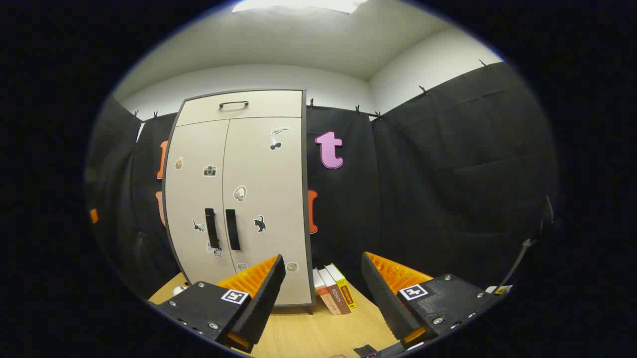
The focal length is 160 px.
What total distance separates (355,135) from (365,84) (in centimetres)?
149.8

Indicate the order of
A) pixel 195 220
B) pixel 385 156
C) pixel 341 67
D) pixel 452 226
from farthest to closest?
pixel 341 67 → pixel 385 156 → pixel 452 226 → pixel 195 220

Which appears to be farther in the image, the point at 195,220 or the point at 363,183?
the point at 363,183

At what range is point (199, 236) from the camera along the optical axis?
1.403ft

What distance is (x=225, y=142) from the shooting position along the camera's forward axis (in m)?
0.486

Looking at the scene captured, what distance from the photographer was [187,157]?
0.435 metres

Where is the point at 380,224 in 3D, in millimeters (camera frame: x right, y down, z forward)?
(493, 379, 1177)

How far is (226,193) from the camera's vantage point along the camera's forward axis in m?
0.473

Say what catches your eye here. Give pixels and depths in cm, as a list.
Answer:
- tall beige shoe cabinet (269, 169): 52.2 cm
- dark handle (234, 103): 50.1 cm

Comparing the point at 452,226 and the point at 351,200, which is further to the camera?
the point at 351,200

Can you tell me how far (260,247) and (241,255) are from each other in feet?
0.269

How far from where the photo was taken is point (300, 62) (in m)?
1.848

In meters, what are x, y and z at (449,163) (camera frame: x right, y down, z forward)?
(0.755, -0.130, 0.698)

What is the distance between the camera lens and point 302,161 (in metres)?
0.555

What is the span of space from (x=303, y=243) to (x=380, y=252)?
3.018 ft

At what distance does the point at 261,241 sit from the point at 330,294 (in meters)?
0.406

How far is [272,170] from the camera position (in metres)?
0.524

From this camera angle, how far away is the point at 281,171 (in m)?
0.534
